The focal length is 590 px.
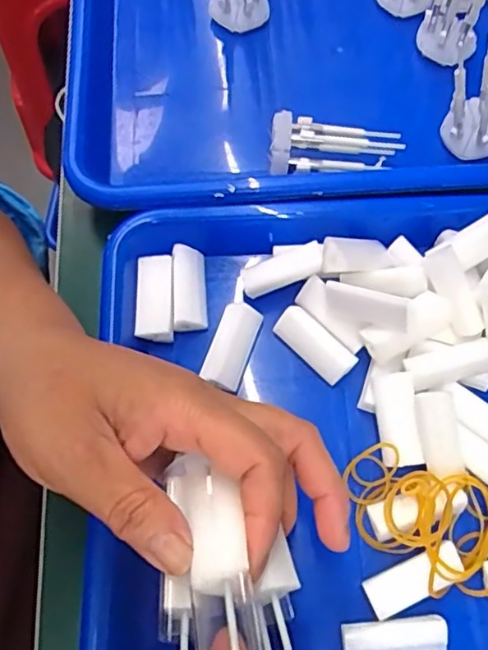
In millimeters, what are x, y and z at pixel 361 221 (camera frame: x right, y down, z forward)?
(69, -59, 332)

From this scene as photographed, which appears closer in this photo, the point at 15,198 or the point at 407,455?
the point at 407,455

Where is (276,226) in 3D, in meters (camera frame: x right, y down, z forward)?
(0.021, -0.056, 0.334)

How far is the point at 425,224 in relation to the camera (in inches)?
12.95

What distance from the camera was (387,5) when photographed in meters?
0.41

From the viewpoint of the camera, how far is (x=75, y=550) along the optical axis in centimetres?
30.2

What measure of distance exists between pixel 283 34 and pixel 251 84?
0.144ft

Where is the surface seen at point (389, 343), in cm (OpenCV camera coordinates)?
(7.5, 0.9, 29.2)

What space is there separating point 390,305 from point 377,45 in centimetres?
21.7

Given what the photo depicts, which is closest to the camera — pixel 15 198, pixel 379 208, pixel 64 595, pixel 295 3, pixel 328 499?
pixel 328 499

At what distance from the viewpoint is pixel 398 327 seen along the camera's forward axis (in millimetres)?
283

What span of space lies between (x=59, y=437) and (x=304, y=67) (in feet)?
0.99

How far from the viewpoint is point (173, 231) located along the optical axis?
1.092 feet

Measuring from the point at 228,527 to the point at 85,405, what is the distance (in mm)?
64

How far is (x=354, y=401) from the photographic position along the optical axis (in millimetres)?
311

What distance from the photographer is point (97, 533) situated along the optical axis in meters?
0.27

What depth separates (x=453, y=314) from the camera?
0.30m

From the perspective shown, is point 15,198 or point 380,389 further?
point 15,198

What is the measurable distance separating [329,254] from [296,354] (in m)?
0.06

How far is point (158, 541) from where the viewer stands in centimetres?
20.0

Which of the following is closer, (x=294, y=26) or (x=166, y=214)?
(x=166, y=214)

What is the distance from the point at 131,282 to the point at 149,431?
140mm

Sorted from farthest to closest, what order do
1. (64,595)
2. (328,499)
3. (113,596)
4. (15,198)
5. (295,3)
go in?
(295,3) > (15,198) > (64,595) > (113,596) > (328,499)
